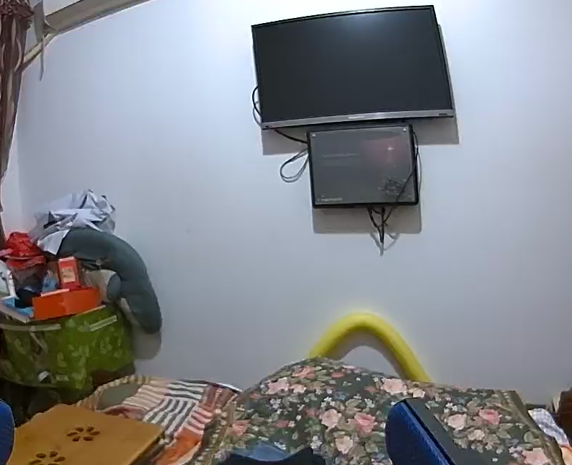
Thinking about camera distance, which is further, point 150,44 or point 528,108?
point 150,44

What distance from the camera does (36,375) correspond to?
1.518 metres

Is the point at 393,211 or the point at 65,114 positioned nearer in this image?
the point at 393,211

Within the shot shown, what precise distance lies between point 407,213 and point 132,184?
1.149m

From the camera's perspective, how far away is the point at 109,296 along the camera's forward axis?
1704mm

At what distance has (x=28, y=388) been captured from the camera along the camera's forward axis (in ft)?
5.320

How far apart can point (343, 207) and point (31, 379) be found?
1415 mm

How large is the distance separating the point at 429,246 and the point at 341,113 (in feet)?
1.873

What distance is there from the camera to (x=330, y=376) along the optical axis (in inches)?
37.17

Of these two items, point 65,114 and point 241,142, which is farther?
point 65,114

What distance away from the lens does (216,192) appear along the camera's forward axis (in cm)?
177.9

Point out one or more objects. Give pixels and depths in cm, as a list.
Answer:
- wooden lap tray (65, 464): 72.5 cm

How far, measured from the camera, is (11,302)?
1.498 meters

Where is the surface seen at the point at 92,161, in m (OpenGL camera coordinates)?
(-0.877, 0.347, -1.906)

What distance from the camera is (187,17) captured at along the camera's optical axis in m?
1.756

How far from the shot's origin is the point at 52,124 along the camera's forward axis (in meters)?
1.955

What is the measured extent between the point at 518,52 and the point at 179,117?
140.9 centimetres

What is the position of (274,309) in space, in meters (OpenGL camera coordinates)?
(-0.042, -0.304, -1.754)
